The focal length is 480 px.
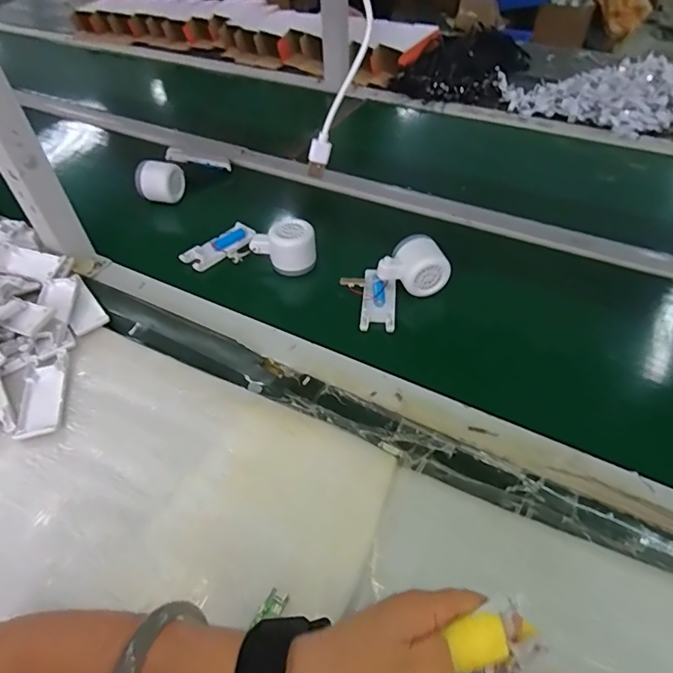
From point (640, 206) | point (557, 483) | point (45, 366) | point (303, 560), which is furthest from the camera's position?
point (640, 206)

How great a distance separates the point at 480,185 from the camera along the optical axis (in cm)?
96.9

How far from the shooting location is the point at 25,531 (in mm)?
396

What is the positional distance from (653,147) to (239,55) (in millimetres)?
933

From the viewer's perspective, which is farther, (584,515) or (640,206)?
(640,206)

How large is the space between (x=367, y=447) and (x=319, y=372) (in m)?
0.111

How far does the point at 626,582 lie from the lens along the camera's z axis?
0.355m

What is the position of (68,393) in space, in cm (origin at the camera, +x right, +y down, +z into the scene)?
(-27.5, 5.8, 49.1)

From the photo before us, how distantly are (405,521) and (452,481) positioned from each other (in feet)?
0.187

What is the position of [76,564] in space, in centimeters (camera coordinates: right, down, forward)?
(-20.3, 17.8, 37.4)

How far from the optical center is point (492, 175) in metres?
0.946

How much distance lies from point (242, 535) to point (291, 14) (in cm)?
136.0

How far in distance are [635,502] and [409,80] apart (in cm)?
91.8

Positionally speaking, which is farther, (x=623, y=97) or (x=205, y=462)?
(x=623, y=97)

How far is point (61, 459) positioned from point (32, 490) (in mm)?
34

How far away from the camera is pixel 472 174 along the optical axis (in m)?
0.978

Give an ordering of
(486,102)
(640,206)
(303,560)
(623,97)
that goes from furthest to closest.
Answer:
(486,102) → (623,97) → (640,206) → (303,560)

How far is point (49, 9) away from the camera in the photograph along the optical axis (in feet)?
5.512

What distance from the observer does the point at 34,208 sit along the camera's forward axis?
57.6 cm

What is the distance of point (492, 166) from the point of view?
0.942 metres

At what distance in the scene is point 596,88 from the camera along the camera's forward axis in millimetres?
866

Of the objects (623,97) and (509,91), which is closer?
(623,97)

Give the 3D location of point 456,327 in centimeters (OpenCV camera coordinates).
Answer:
(15.3, -1.2, 60.9)
